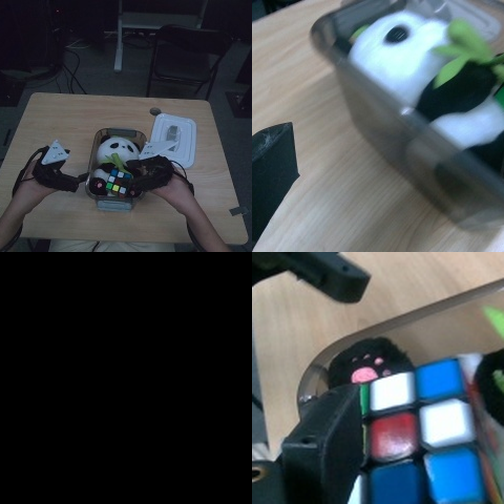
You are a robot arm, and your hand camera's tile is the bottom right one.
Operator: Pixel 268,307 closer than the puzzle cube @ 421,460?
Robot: No.
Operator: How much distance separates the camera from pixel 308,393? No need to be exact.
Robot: Pixel 308,393 appears at a camera distance of 18 cm.
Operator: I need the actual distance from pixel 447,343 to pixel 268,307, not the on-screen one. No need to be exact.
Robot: The distance of pixel 447,343 from pixel 268,307 is about 32 cm.
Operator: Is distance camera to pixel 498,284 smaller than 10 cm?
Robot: No.
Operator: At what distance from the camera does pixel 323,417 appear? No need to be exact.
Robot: The distance from the camera to pixel 323,417 is 8 cm.
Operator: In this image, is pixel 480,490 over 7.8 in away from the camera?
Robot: No.
